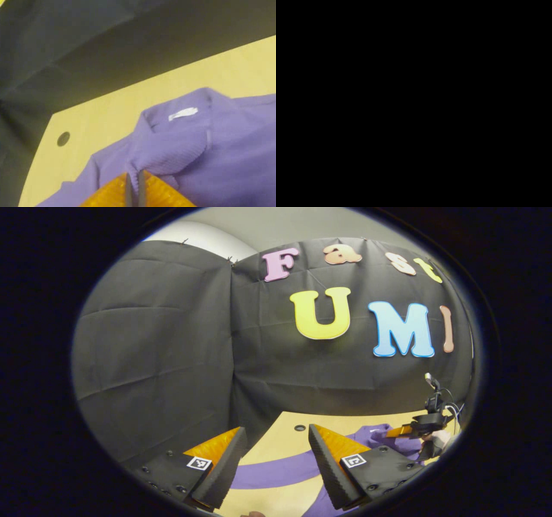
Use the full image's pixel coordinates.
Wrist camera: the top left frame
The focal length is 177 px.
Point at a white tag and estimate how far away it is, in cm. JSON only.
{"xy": [183, 113], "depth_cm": 33.2}
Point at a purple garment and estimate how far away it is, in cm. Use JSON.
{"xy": [255, 169], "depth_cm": 17.2}
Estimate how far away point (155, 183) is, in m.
0.118
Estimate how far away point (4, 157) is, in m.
0.784
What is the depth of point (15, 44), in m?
0.440
